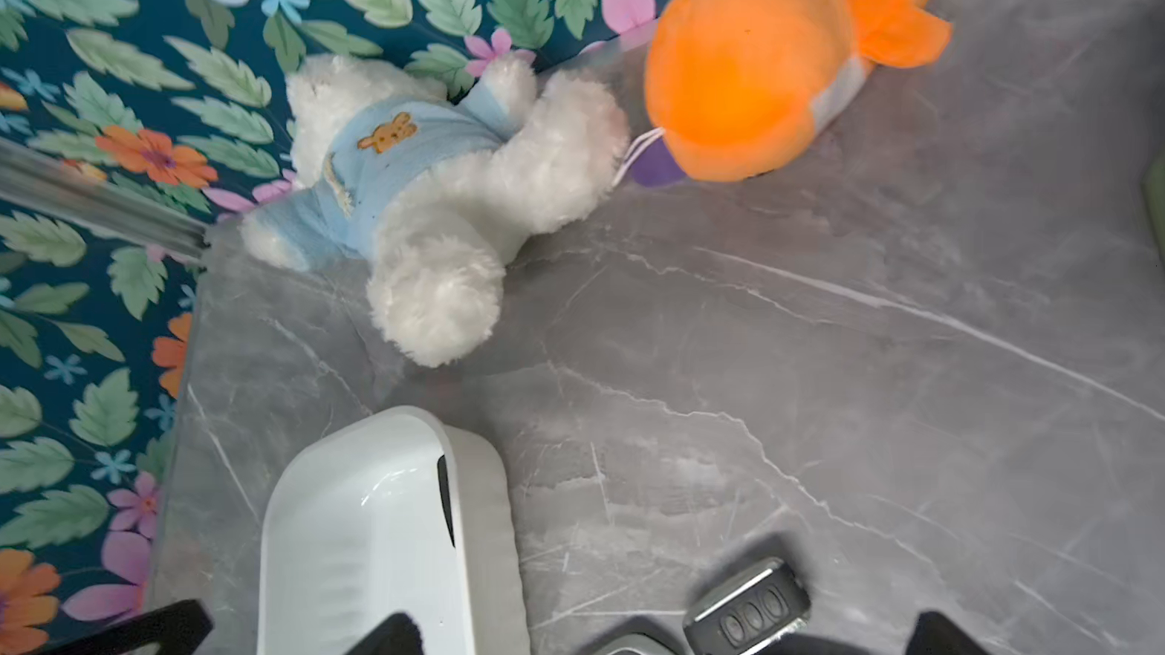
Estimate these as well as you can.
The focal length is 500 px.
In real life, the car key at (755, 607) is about 68 mm long.
